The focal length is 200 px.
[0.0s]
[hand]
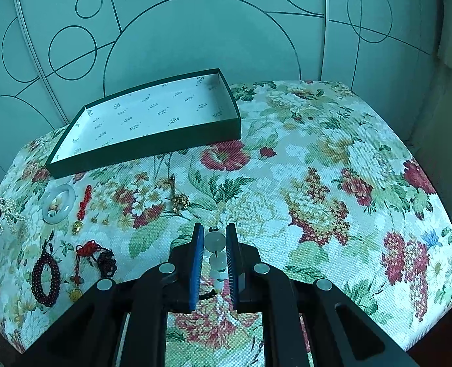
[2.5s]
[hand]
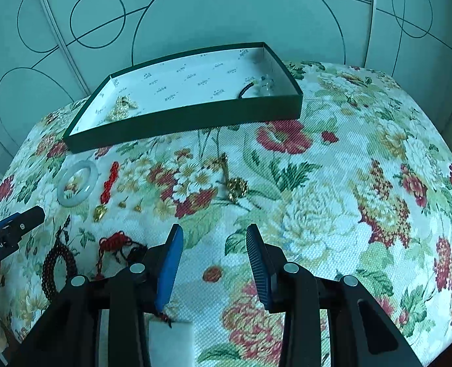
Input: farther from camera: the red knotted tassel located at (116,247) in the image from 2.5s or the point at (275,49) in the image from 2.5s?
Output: point at (275,49) in the image from 2.5s
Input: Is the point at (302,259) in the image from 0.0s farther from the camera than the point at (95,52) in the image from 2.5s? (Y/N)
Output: N.
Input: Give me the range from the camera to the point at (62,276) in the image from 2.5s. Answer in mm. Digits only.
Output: 142
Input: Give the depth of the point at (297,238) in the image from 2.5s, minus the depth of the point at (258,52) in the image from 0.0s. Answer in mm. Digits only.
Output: -239
